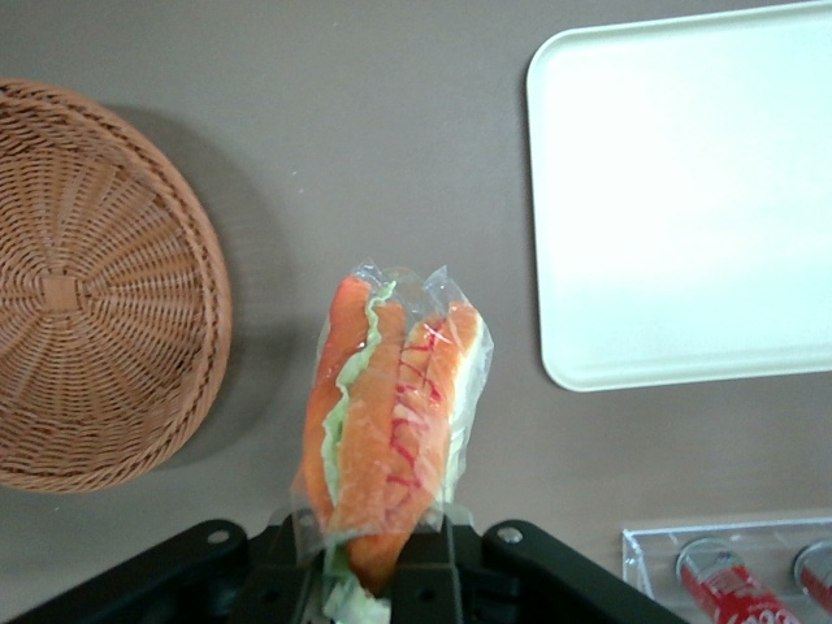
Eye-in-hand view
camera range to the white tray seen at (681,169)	37 cm
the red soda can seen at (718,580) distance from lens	39 cm
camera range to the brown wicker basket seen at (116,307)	39 cm
